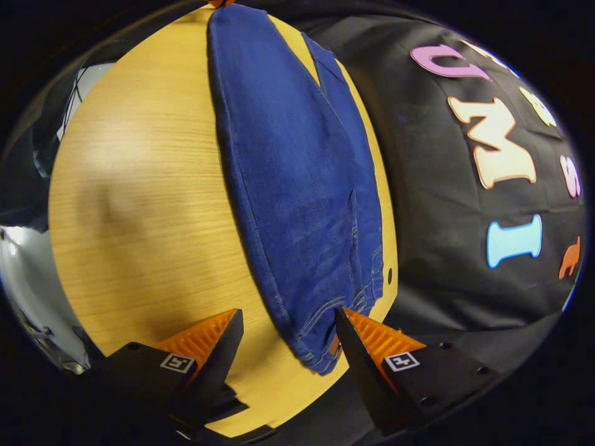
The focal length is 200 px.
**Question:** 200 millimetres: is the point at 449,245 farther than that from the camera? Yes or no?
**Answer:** yes

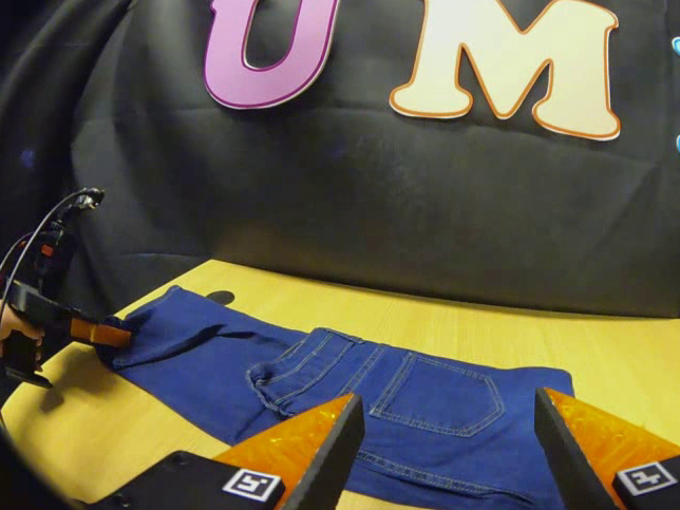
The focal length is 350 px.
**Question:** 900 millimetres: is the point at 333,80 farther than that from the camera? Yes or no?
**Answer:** no

